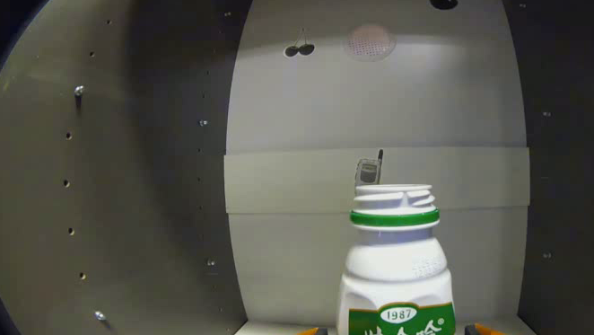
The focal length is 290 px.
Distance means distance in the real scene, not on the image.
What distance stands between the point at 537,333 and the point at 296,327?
0.314 metres

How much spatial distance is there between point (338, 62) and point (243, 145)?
0.165m

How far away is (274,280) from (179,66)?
30.8 cm

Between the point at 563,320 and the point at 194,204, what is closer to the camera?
the point at 563,320

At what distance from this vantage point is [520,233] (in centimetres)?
25.9

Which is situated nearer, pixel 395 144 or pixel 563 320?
pixel 563 320

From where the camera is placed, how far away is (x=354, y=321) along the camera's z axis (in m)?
0.115

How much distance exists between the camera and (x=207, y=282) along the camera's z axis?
309 millimetres

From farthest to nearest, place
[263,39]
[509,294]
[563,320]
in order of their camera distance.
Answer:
[263,39]
[509,294]
[563,320]

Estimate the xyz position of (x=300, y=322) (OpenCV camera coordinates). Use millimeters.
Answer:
(-12, 235, 342)

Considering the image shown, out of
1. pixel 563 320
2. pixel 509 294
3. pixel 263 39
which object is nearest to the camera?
pixel 563 320

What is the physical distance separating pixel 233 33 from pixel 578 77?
40.4 cm

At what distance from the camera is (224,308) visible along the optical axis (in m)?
0.326

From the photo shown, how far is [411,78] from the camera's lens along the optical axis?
315mm

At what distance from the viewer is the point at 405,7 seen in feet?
1.044

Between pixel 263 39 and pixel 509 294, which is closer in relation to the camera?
pixel 509 294

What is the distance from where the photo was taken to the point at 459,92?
0.298 meters

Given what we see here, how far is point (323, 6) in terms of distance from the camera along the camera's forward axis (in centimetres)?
34.8

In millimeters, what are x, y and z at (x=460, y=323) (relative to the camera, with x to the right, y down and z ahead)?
(196, 232, 274)

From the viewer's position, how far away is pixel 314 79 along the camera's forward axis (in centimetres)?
34.7

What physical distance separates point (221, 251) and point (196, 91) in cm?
21.5

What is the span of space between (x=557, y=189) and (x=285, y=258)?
327mm

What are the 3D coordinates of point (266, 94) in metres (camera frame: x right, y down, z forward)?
(-0.045, -0.105, 0.362)
